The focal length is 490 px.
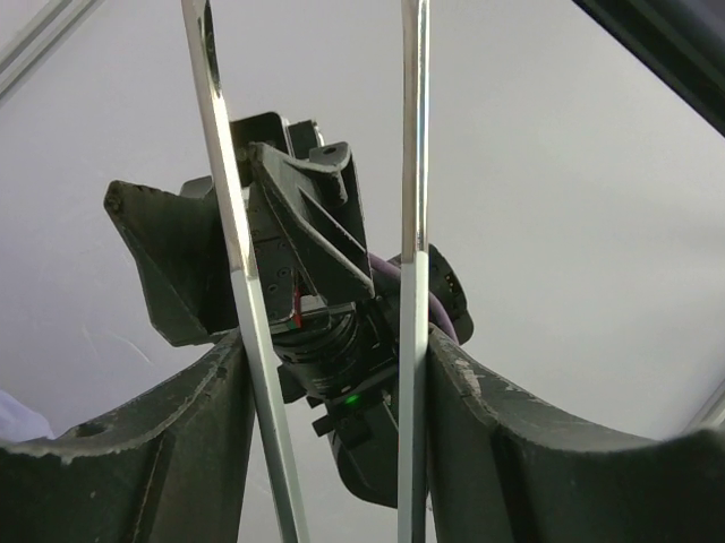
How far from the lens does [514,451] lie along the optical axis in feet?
0.20

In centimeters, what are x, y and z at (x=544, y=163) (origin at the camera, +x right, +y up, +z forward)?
(25.0, 14.9, 68.2)

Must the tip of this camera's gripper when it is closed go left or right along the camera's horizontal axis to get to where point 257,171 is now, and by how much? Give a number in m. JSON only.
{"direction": "left", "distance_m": 0.025}

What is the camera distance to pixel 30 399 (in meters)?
0.61

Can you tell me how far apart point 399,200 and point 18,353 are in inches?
21.05

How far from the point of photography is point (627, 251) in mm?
692

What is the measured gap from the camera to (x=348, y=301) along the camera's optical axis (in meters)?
0.20

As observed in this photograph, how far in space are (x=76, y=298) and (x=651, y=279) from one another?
78.1cm

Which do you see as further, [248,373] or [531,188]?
[531,188]

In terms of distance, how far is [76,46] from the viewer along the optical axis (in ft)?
2.05

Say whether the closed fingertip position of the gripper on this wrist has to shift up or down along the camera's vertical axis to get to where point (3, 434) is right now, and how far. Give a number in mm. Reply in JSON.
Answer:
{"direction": "down", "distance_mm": 144}

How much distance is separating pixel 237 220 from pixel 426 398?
0.07 meters

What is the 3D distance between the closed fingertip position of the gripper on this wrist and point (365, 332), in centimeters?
15.3

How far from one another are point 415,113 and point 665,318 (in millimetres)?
703

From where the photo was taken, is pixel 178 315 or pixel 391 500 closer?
pixel 178 315

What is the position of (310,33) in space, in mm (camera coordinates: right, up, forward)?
(-70, 320, 653)

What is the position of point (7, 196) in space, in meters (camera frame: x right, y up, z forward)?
(-0.462, 0.098, 0.613)

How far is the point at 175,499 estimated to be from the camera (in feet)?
0.22

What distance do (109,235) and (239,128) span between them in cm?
42.0

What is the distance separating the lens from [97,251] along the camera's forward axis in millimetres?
625

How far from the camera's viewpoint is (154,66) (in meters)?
0.64

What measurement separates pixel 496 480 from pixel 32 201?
71.9 centimetres

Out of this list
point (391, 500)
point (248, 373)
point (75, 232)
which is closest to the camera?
point (248, 373)

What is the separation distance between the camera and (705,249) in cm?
70.3

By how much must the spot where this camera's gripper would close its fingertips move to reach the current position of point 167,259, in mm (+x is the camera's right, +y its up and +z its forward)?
(-66, 24, 32)

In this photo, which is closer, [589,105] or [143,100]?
[143,100]

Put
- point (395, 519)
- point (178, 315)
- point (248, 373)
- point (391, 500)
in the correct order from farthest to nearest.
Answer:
point (395, 519)
point (391, 500)
point (178, 315)
point (248, 373)
